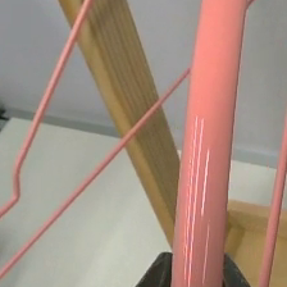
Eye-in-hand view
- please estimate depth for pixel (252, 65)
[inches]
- Roughly 25.8 in
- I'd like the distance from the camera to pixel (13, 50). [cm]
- Roughly 87.4 cm
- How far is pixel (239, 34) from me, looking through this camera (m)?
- Roughly 0.110 m
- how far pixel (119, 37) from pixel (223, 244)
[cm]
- Roughly 26.8 cm
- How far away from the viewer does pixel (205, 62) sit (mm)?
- Roughly 107 mm
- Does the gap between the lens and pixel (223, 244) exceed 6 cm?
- Yes
